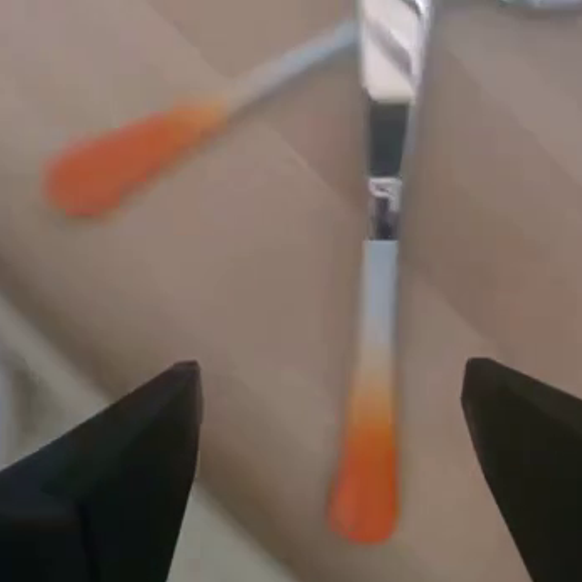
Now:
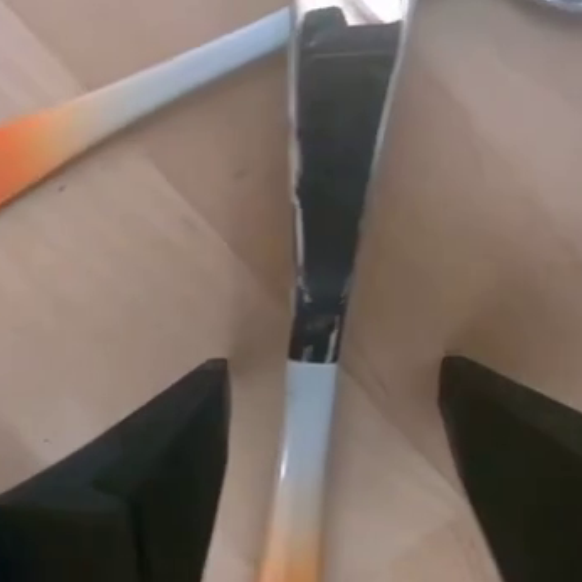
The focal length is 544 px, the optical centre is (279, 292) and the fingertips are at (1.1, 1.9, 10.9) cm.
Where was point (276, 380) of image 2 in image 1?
[356, 257]
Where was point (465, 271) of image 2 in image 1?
[483, 187]
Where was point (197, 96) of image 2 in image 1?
[298, 81]
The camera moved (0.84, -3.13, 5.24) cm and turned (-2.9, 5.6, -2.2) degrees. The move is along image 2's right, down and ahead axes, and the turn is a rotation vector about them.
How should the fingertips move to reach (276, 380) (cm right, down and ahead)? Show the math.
In image 1: (356, 257)
Lens distortion: small
Corrected for the turn = (356, 257) rotated by (2.9, -5.6, 2.2) degrees = (304, 232)
Shift in y = 232 - 380 = -148 px
Pixels from centre = 232 - 292 = -60 px
Depth = (focal length * move down - pixels from centre * move ahead) / shift = (544 * (-3.13) - (-60) * 5.24) / (-148) = (-1702.72 - (-314.4)) / (-148) = -1388.32 / (-148) = 9.4 cm
Right of the camera = (x - centre x) * depth / focal length = (276 - 279) * 9.4 / 544 = -0.1 cm
Down from the camera = (y - centre y) * depth / focal length = (380 - 292) * 9.4 / 544 = 1.5 cm
From the fingertips = (right, down, depth) - fingertips = (-0.1, 1.5, 9.4) - (1.1, 1.9, 10.9) = (-1.2, -0.4, -1.5) cm
Between the fingers? yes
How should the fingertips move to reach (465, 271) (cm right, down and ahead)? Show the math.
In image 1: (483, 187)
Lens distortion: small
Corrected for the turn = (483, 187) rotated by (2.9, -5.6, 2.2) degrees = (430, 169)
Shift in y = 169 - 271 = -102 px
Pixels from centre = 169 - 292 = -123 px
Depth = (focal length * move down - pixels from centre * move ahead) / shift = (544 * (-3.13) - (-123) * 5.24) / (-102) = (-1702.72 - (-644.52)) / (-102) = -1058.2 / (-102) = 10.4 cm
Right of the camera = (x - centre x) * depth / focal length = (465 - 279) * 10.4 / 544 = 3.6 cm
Down from the camera = (y - centre y) * depth / focal length = (271 - 292) * 10.4 / 544 = -0.4 cm
From the fingertips = (right, down, depth) - fingertips = (3.6, -0.4, 10.4) - (1.1, 1.9, 10.9) = (2.5, -2.3, -0.5) cm
Between the fingers? no
